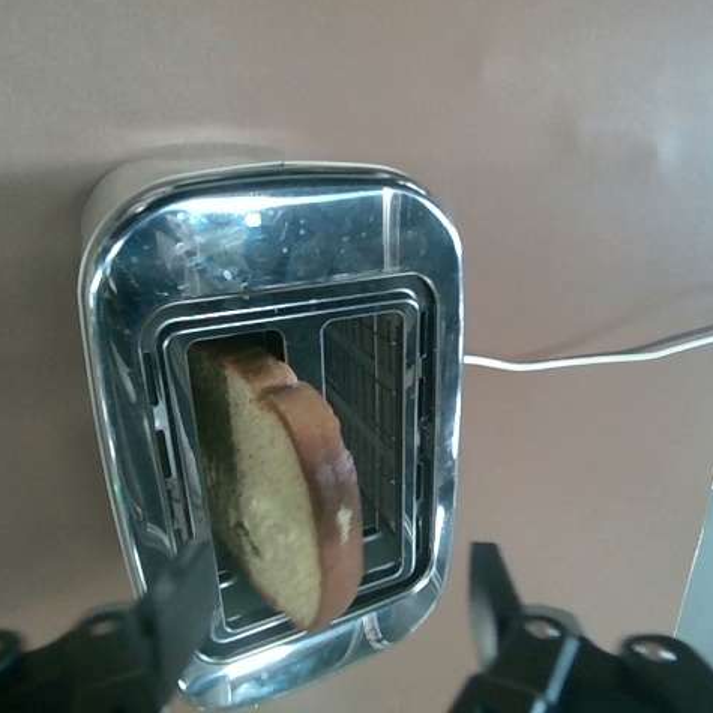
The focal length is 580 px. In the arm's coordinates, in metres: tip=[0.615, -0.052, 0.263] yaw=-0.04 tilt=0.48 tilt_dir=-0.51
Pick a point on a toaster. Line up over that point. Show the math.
Toaster: at (323, 263)
Where the gripper would land: (310, 510)
Error right in the picture ≈ 0.025 m
Error up in the picture ≈ 0.072 m
Picture right, in the arm's axes = (cos(yaw), sin(yaw)) = (cos(-0.04), sin(-0.04)) = (0.999, -0.040)
Picture up, in the arm's axes = (-sin(yaw), cos(yaw)) = (0.040, 0.999)
Move = error right × picture right + error up × picture up = 0.025 × (0.999, -0.040) + 0.072 × (0.040, 0.999) = (0.028, 0.071) m
Target = tip + move = (0.615, -0.052) + (0.028, 0.071) = (0.643, 0.019) m
Length of the move = √(0.028² + 0.071²) = 0.076 m
Lined up to begin with (within 0.02 m)? 0.076 ≥ 0.02, so no
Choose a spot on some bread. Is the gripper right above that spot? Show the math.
Bread: at (276, 458)
Where the gripper would land: (310, 510)
Error right in the picture ≈ -0.005 m
Error up in the picture ≈ 0.011 m
Picture right, in the arm's axes = (cos(yaw), sin(yaw)) = (cos(-0.04), sin(-0.04)) = (0.999, -0.040)
Picture up, in the arm's axes = (-sin(yaw), cos(yaw)) = (0.040, 0.999)
Move = error right × picture right + error up × picture up = -0.005 × (0.999, -0.040) + 0.011 × (0.040, 0.999) = (-0.005, 0.011) m
Target = tip + move = (0.615, -0.052) + (-0.005, 0.011) = (0.610, -0.041) m
Length of the move = √((-0.005)² + 0.011²) = 0.012 m
Lined up (within 0.02 m)? 0.012 < 0.02, so yes
